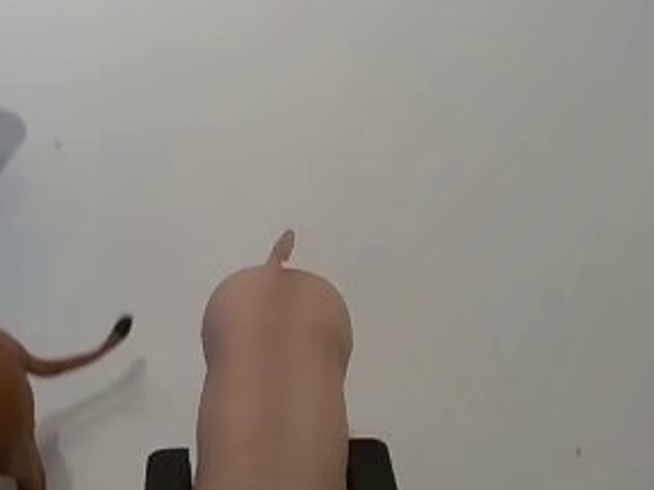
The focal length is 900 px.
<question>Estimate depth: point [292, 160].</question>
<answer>30.2 centimetres</answer>
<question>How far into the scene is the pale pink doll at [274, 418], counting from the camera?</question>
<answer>15.7 centimetres</answer>
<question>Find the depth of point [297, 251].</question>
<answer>27.1 centimetres</answer>
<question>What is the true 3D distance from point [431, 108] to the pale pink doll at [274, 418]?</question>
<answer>19.5 centimetres</answer>
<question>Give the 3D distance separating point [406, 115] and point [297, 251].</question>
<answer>8.1 centimetres</answer>
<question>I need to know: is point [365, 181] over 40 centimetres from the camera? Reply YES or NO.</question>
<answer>NO</answer>
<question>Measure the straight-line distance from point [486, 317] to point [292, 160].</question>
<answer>8.6 centimetres</answer>
